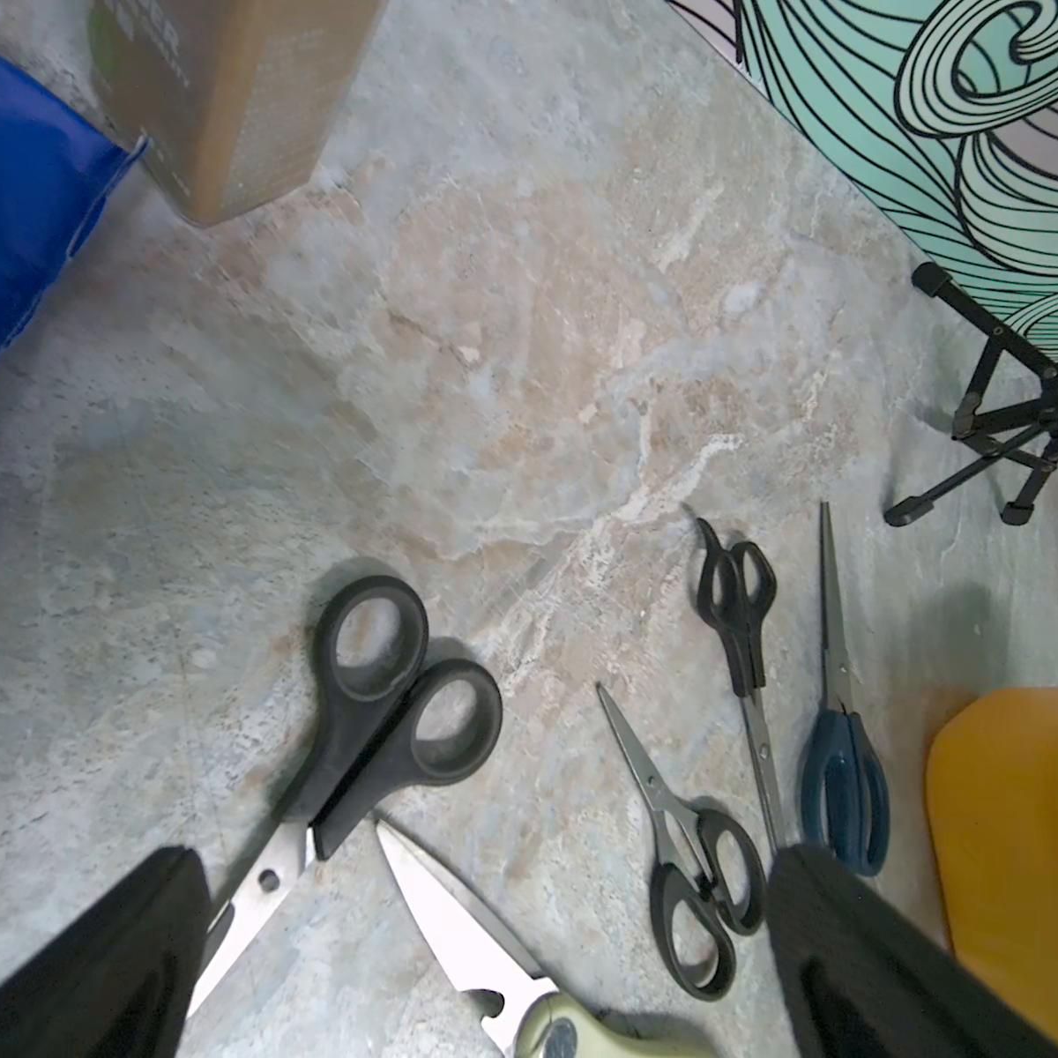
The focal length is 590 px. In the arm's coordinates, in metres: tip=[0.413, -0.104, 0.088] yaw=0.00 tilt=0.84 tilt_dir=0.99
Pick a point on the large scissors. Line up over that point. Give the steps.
Large scissors: pixel (371, 755)
Spot straight below the gripper: (341, 796)
Error right in the image ≈ 0.009 m
Error up in the image ≈ 0.009 m
Image right, in the arm's axes = (cos(yaw), sin(yaw)) = (cos(0.00), sin(0.00)) = (1.000, 0.000)
Image up, in the arm's axes = (-sin(yaw), cos(yaw)) = (0.000, 1.000)
Move = error right · image right + error up · image up = 0.009 · (1.000, 0.000) + 0.009 · (0.000, 1.000) = (0.009, 0.009) m
Goal = tip + move = (0.413, -0.104) + (0.009, 0.009) = (0.422, -0.095) m
Length of the move = √(0.009² + 0.009²) = 0.013 m
Lined up before moving (within 0.02 m)? 0.013 < 0.02, so yes
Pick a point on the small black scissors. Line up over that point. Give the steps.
Small black scissors: pixel (689, 879)
Spot straight below the gripper: (341, 796)
Error right in the image ≈ 0.141 m
Error up in the image ≈ -0.044 m
Image right, in the arm's axes = (cos(yaw), sin(yaw)) = (cos(0.00), sin(0.00)) = (1.000, 0.000)
Image up, in the arm's axes = (-sin(yaw), cos(yaw)) = (0.000, 1.000)
Move = error right · image right + error up · image up = 0.141 · (1.000, 0.000) + (-0.044) · (0.000, 1.000) = (0.141, -0.044) m
Goal = tip + move = (0.413, -0.104) + (0.141, -0.044) = (0.554, -0.148) m
Length of the move = √(0.141² + (-0.044)²) = 0.148 m
Lined up before moving (within 0.02 m)? 0.148 ≥ 0.02, so no
